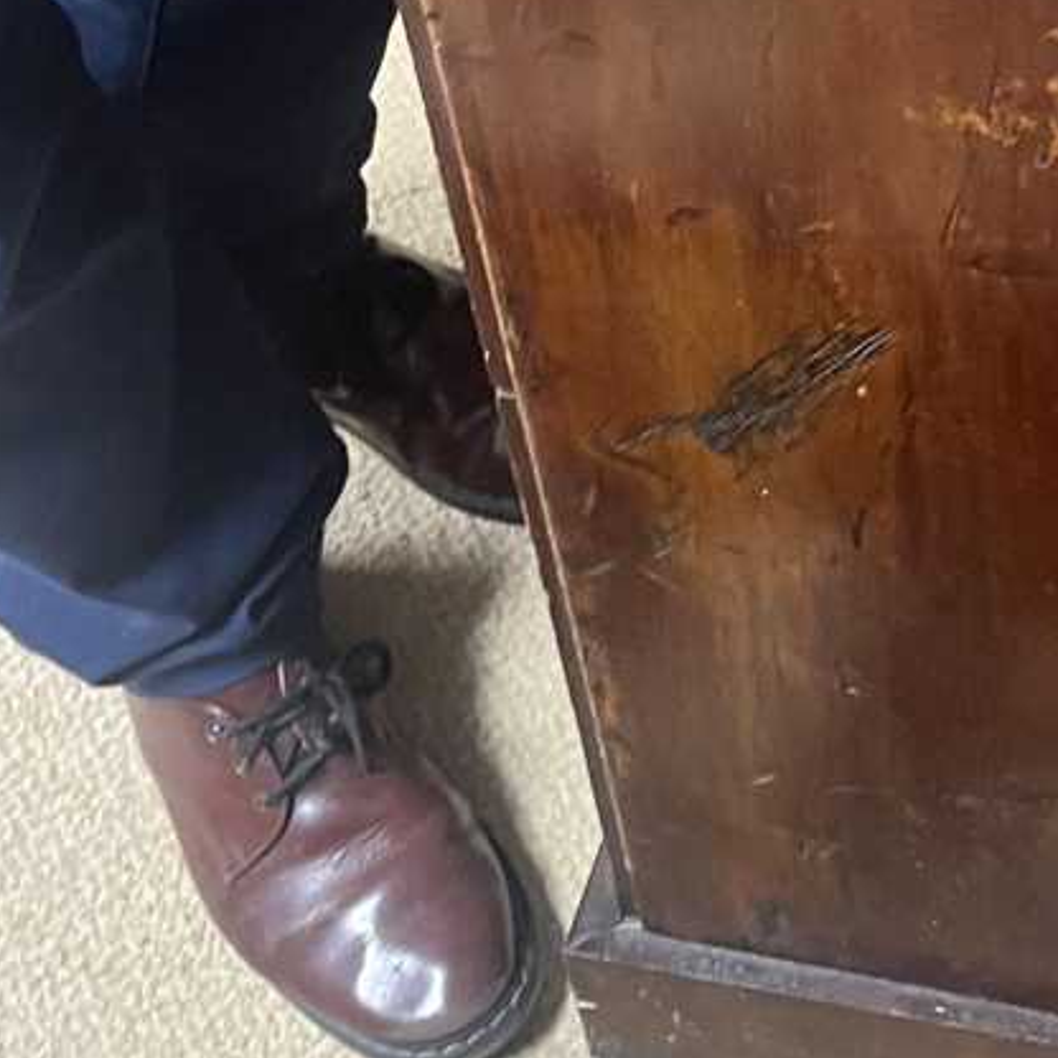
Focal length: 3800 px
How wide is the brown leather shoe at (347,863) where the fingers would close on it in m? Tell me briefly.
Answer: Approximately 0.11 metres.
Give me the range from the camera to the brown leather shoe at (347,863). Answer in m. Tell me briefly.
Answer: Close to 1.54 metres.
